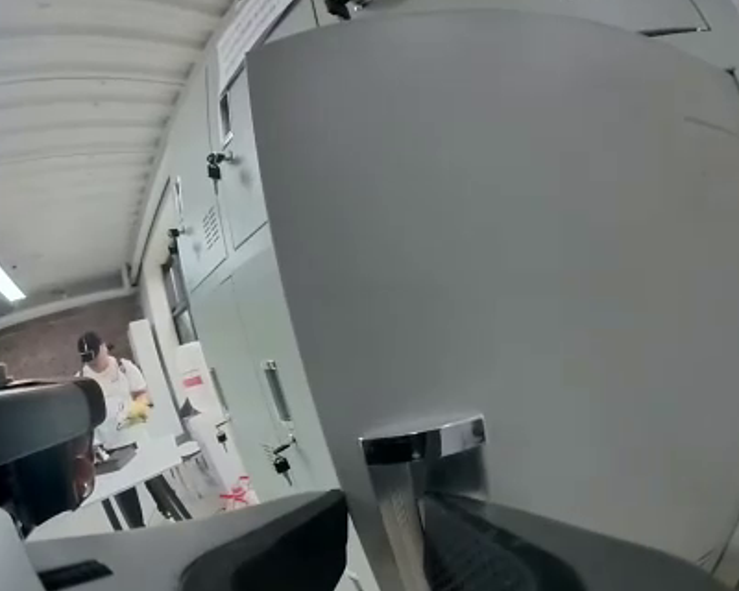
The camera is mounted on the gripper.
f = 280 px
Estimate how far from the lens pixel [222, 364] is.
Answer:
approx. 54.2cm
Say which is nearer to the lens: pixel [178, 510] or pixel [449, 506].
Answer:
pixel [449, 506]
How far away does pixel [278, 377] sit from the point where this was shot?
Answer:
approx. 39.0cm
